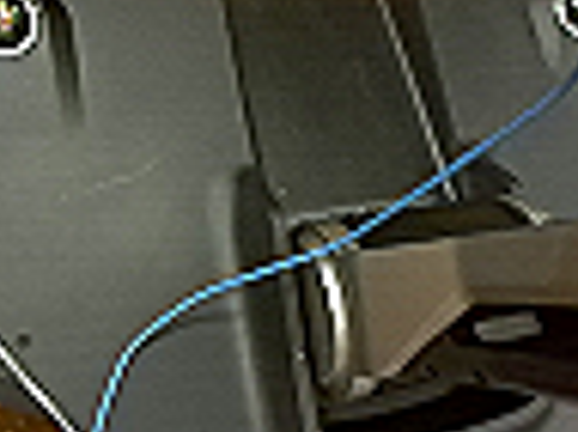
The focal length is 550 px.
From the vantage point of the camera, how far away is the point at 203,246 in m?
0.413

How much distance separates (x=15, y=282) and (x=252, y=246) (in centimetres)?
16.8

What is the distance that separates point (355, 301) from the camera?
12.94 inches

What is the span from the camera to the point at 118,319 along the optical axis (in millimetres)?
385

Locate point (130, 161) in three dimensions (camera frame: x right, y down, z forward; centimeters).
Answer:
(-12.0, -4.1, 41.9)

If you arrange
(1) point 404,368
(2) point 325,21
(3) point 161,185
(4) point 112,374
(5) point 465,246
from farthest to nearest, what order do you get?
(2) point 325,21, (3) point 161,185, (4) point 112,374, (1) point 404,368, (5) point 465,246

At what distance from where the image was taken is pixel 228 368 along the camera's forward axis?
38.6cm

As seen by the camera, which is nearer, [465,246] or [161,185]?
[465,246]

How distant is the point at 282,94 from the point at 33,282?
0.880ft

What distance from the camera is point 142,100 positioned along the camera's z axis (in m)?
0.434

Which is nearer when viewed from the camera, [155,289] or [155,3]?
[155,289]

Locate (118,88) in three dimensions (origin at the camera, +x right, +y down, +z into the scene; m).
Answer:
(-0.133, -0.100, 0.432)

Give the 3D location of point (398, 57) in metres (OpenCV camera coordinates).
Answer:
(0.110, -0.159, 0.563)

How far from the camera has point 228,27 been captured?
47.0 cm

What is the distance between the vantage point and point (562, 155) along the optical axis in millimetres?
543

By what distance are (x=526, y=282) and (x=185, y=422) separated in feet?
0.821

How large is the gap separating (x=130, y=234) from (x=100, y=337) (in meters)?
0.077

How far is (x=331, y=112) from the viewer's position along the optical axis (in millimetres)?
522

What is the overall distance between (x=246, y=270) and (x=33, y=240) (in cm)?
15.3

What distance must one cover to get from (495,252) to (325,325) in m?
0.136

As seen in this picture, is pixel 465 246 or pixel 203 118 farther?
pixel 203 118

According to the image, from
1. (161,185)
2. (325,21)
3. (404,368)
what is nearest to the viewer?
(404,368)

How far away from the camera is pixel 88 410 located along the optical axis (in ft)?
1.195
